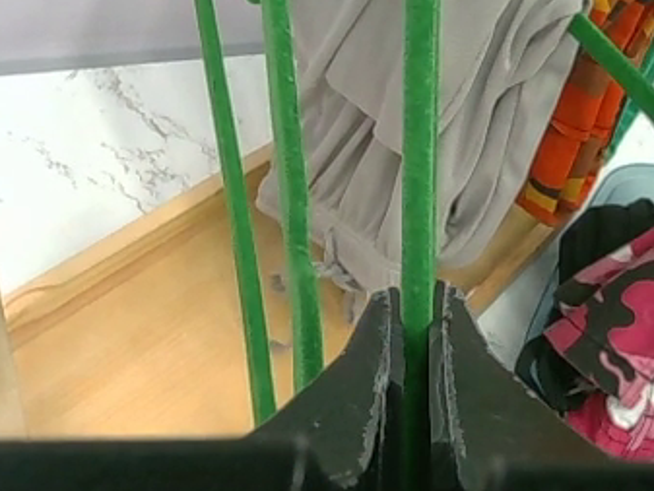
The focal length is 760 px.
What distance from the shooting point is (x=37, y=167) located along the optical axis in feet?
2.24

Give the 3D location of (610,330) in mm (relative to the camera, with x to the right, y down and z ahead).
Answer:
(187, 57, 485)

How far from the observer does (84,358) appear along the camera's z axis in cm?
58.8

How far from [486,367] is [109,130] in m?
0.67

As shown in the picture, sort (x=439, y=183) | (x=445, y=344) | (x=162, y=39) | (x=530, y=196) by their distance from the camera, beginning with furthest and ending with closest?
(x=162, y=39)
(x=530, y=196)
(x=439, y=183)
(x=445, y=344)

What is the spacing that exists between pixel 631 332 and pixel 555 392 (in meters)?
0.09

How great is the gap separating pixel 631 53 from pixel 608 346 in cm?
19.1

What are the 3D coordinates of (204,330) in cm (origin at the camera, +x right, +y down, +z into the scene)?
(-9.4, 6.7, 62.1)

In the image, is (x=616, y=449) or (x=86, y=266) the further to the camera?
(x=86, y=266)

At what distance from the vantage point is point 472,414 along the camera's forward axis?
8.5 centimetres

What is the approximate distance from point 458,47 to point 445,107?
0.04m

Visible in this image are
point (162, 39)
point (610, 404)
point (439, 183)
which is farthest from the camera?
point (162, 39)

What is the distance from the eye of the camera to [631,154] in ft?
2.88

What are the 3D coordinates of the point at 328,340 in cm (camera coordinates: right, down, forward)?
(0.3, 7.8, 63.6)

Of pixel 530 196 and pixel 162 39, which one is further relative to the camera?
pixel 162 39

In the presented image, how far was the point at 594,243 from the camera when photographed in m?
0.64

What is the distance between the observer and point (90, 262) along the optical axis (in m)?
0.58

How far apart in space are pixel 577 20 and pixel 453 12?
2.54 inches

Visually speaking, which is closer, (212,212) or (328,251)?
(328,251)

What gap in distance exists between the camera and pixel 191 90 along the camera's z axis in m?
0.78

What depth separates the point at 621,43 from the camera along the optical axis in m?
0.45

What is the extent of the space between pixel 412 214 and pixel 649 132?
2.918 ft

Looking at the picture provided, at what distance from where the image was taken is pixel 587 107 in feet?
1.57
